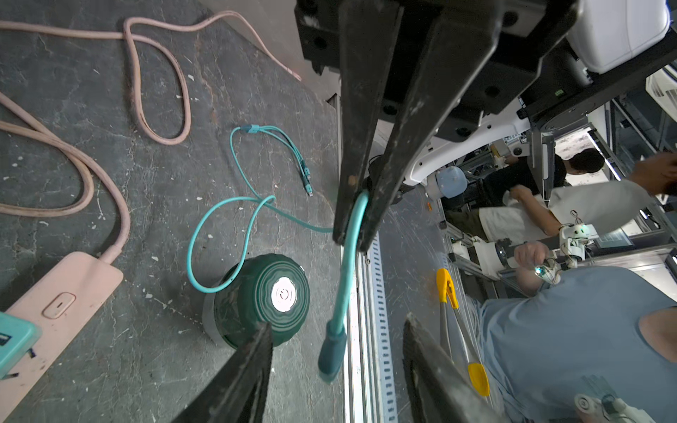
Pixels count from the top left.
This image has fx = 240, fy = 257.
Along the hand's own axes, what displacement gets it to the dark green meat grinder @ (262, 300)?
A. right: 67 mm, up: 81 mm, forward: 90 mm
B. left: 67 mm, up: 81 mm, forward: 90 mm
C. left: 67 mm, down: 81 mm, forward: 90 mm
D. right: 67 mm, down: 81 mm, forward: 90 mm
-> C
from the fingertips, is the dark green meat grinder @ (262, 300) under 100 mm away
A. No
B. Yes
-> A
